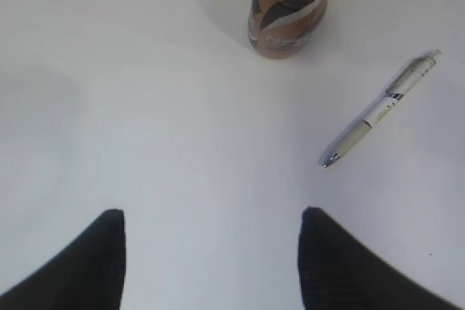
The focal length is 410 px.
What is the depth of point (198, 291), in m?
0.373
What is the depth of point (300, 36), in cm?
32.0
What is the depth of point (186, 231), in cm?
37.8
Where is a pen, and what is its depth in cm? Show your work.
Position in the image: (415, 71)
Opposite edges: (321, 165), (436, 50)
Size in pixels = √((436 − 321)² + (165 − 50)²) = 163 px
Physical size ≈ 15.0 cm
Depth = focal length × physical size / size in pixels = 410 × 15.0 / 163 = 37.7 cm
